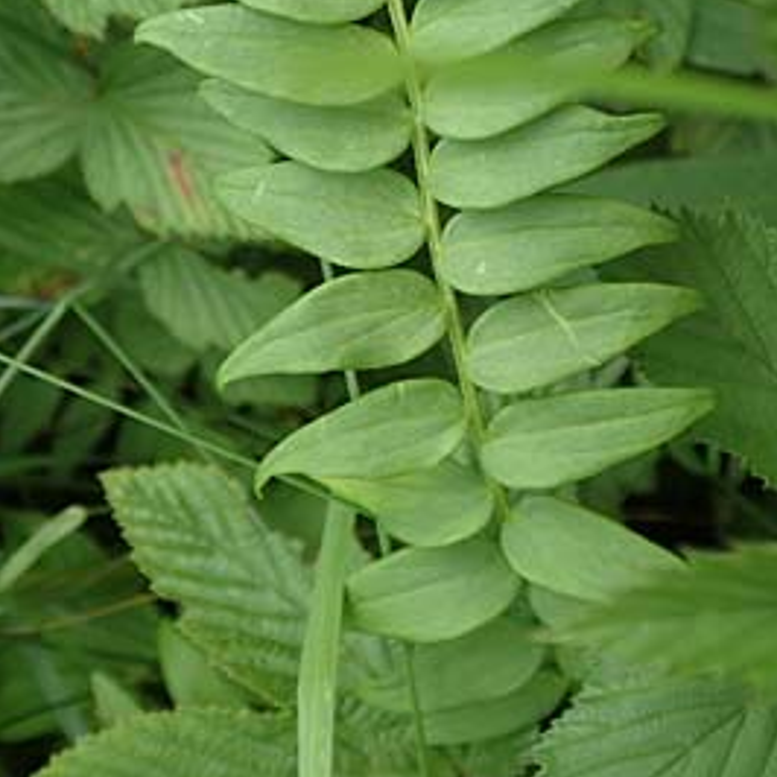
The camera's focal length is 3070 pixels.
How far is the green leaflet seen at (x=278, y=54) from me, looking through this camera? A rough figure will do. 361 millimetres.
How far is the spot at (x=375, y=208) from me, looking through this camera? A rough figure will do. 367 millimetres.
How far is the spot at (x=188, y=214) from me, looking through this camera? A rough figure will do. 477 millimetres.
